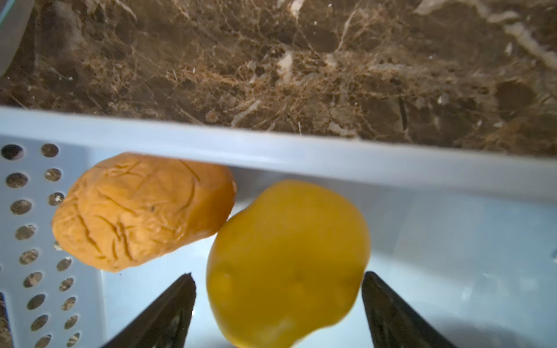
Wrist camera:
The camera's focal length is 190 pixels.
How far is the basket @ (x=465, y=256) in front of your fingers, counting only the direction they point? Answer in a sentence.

The approach depth from the fingertips to the basket @ (x=465, y=256) is about 1.5 centimeters.

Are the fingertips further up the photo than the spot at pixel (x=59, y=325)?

Yes.

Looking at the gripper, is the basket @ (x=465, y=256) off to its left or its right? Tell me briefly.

The basket @ (x=465, y=256) lies to the gripper's right.

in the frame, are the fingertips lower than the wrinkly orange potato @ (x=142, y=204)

Yes.

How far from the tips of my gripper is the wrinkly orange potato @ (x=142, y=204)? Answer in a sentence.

The wrinkly orange potato @ (x=142, y=204) is located 7.0 centimeters from the end effector's fingertips.

